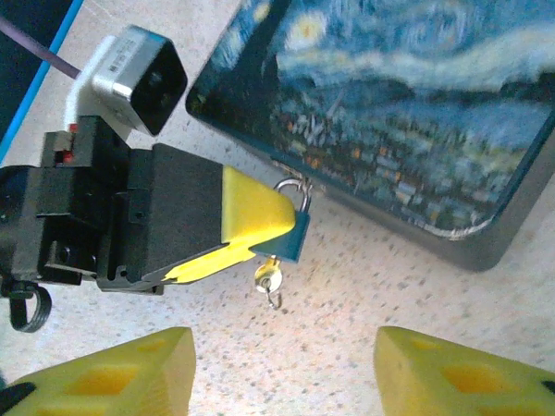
between the surface at <532, 18> and the surface at <182, 355> which is further from camera
Return JSON.
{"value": "surface at <532, 18>"}
What depth does the camera see the surface at <267, 165> at? Use mm. Return JSON.
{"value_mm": 261}
What's the distance from my viewpoint to the surface at <165, 54>? Use mm. Return JSON.
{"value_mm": 196}
Kindly provide the distance between the surface at <165, 54> and the surface at <358, 197>. Use mm. Return JSON.
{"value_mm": 136}
The surface at <63, 215> is how far from the camera? Use mm. Return JSON.
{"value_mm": 136}
which is deeper the surface at <100, 263> or the surface at <358, 197>
Return JSON.
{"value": "surface at <100, 263>"}
How far apart are the surface at <532, 18> and the surface at <267, 165> in real space, point to point? Use mm. Return JSON.
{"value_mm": 172}
